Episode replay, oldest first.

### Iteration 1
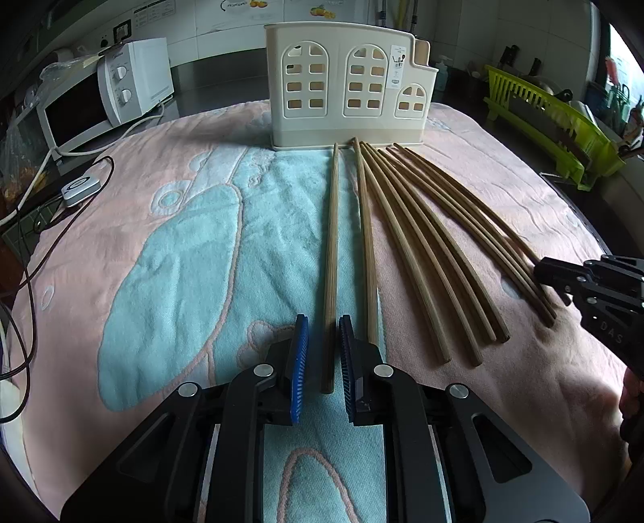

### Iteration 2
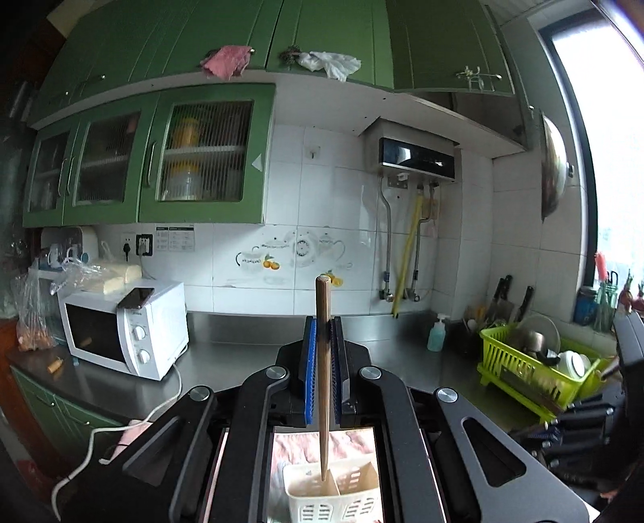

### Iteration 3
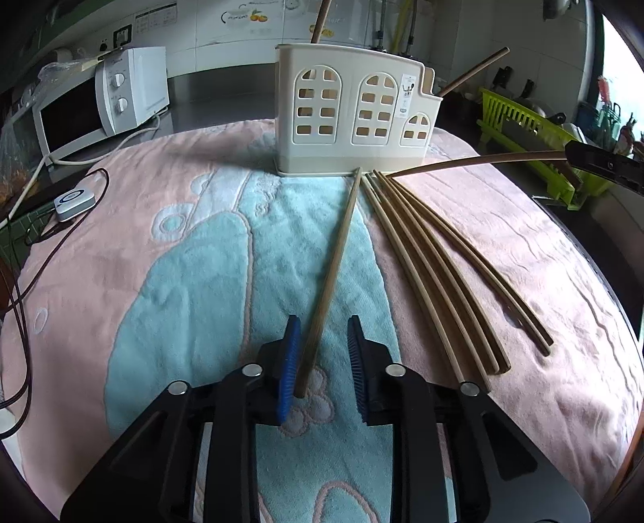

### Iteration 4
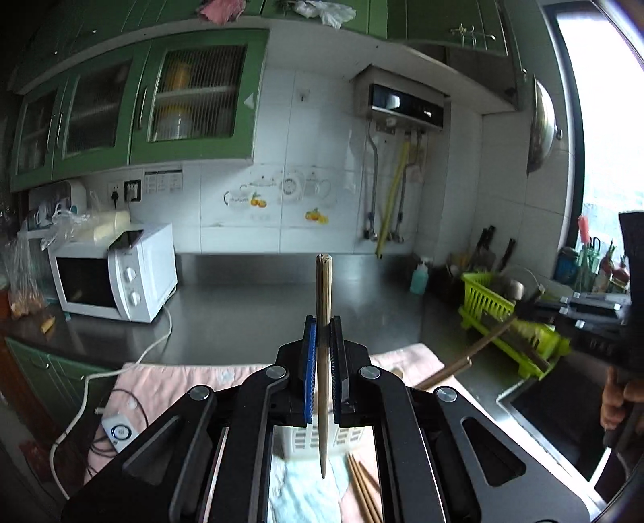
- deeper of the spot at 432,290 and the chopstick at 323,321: the spot at 432,290
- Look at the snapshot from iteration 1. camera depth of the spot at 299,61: 18 cm
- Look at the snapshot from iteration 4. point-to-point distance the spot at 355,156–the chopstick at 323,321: 98 cm
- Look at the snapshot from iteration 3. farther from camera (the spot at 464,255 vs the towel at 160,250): the spot at 464,255
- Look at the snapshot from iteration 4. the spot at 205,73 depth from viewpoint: 50 cm
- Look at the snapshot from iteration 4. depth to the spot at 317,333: 12 cm
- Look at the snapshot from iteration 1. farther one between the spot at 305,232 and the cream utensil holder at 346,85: the cream utensil holder at 346,85
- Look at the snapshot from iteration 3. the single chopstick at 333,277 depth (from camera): 16 cm
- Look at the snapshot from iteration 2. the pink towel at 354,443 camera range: 43 cm
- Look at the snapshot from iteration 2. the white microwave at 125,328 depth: 50 cm
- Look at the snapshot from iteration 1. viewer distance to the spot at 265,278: 15 cm
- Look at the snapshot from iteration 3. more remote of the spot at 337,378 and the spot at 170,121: the spot at 170,121
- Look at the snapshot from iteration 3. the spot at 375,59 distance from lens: 17 cm
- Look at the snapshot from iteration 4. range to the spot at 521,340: 51 cm
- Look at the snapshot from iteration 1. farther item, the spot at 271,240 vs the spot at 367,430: the spot at 271,240
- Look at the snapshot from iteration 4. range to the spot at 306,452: 30 cm
